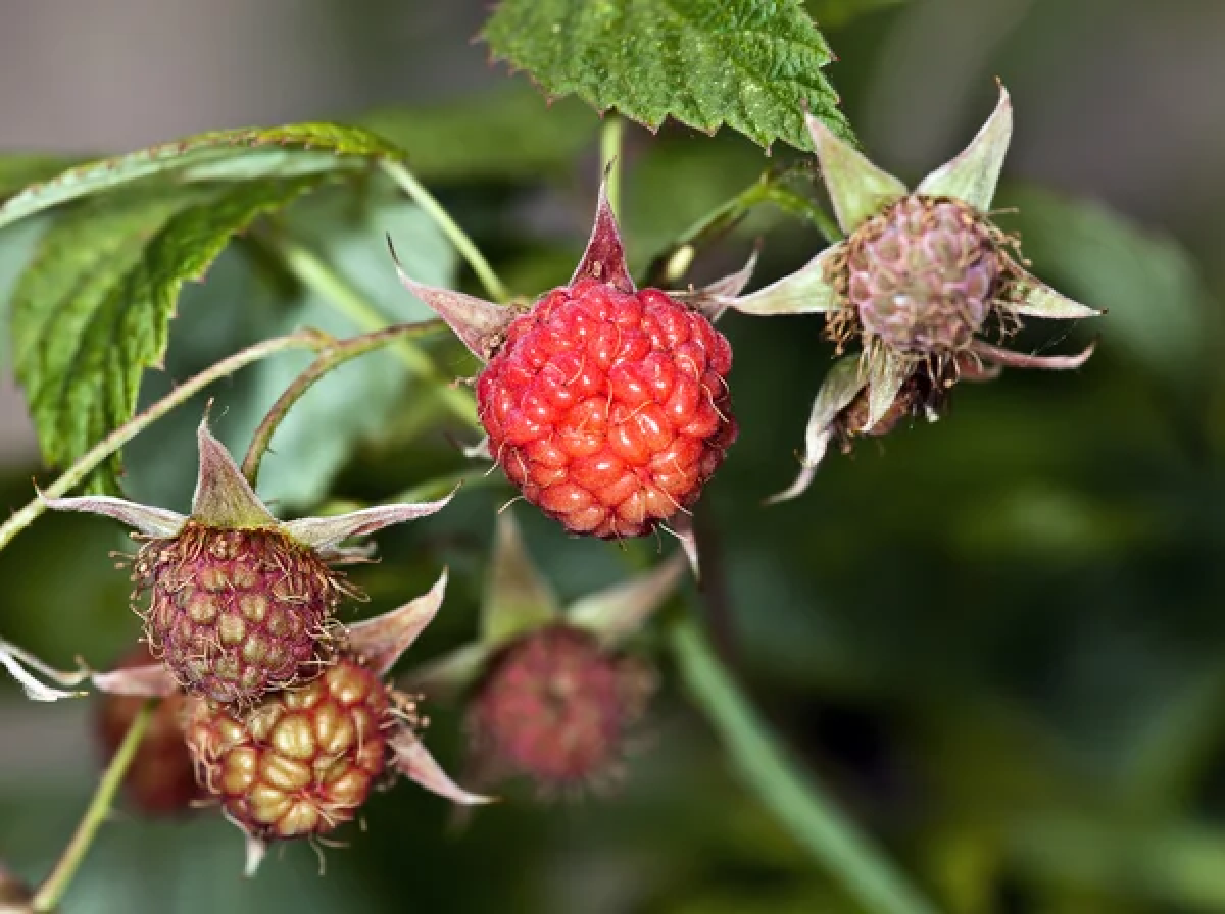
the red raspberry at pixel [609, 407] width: 14 mm.
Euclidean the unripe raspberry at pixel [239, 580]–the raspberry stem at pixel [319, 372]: 15 mm.
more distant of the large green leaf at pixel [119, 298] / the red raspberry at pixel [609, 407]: The large green leaf.
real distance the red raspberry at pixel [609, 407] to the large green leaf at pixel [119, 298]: 46 mm.
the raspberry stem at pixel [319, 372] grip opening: 1 mm.
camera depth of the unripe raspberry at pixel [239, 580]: 149 mm.
